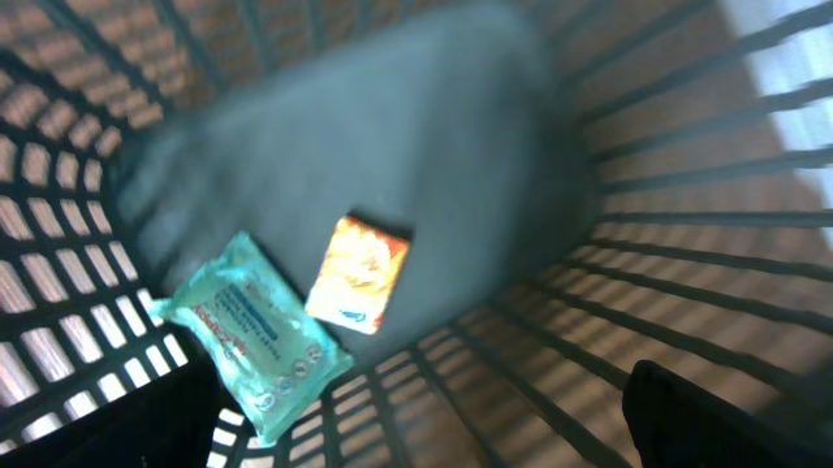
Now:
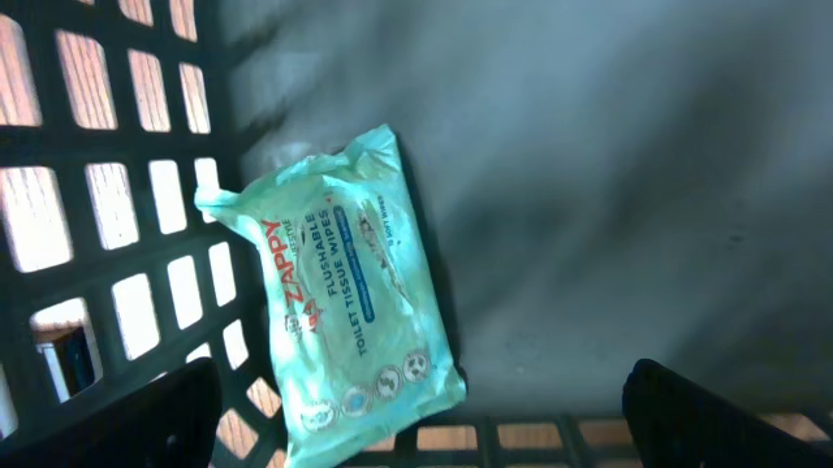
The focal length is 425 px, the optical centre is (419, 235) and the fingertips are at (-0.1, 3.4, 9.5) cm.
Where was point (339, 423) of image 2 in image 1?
[279, 401]
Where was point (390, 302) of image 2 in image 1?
[283, 324]
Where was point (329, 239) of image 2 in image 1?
[233, 303]
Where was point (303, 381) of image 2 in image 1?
[249, 385]
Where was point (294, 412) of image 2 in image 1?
[250, 404]
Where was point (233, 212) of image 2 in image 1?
[172, 310]
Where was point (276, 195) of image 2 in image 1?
[193, 292]
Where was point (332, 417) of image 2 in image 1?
[274, 399]
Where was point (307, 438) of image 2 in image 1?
[265, 417]
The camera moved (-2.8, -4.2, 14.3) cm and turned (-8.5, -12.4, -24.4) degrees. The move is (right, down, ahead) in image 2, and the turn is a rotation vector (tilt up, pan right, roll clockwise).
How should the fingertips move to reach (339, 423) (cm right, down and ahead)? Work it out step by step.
Match in image 1: (279, 401)
Lens distortion: small
With the camera's turn undone = (279, 401) rotated by (8.5, 12.4, 24.4) degrees = (339, 279)
Disparity in y = 279 - 423 = -144 px
Pixels from centre = 279 - 235 = 44 px
Depth = (focal length * move down - pixels from centre * move ahead) / disparity = (425 * (-4.2) - 44 * 14.3) / (-144) = (-1785 - 629.2) / (-144) = -2414.2 / (-144) = 16.8 cm
Right of the camera = (x - centre x) * depth / focal length = (339 - 419) * 16.8 / 425 = -3.2 cm
Down from the camera = (y - centre y) * depth / focal length = (423 - 235) * 16.8 / 425 = 7.4 cm
From the fingertips = (right, down, depth) - fingertips = (-3.2, 7.4, 16.8) - (-0.1, 3.4, 9.5) = (-3.1, 4.0, 7.3) cm
Would the fingertips close on that exact spot? no
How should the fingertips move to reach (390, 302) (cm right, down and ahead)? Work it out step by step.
Match in image 1: (283, 324)
Lens distortion: small
With the camera's turn undone = (283, 324) rotated by (8.5, 12.4, 24.4) degrees = (368, 217)
Disparity in y = 217 - 302 = -85 px
Pixels from centre = 217 - 235 = -18 px
Depth = (focal length * move down - pixels from centre * move ahead) / disparity = (425 * (-4.2) - (-18) * 14.3) / (-85) = (-1785 - (-257.4)) / (-85) = -1527.6 / (-85) = 18.0 cm
Right of the camera = (x - centre x) * depth / focal length = (390 - 419) * 18.0 / 425 = -1.2 cm
Down from the camera = (y - centre y) * depth / focal length = (302 - 235) * 18.0 / 425 = 2.8 cm
From the fingertips = (right, down, depth) - fingertips = (-1.2, 2.8, 18.0) - (-0.1, 3.4, 9.5) = (-1.1, -0.6, 8.5) cm
Would the fingertips close on that exact spot? no
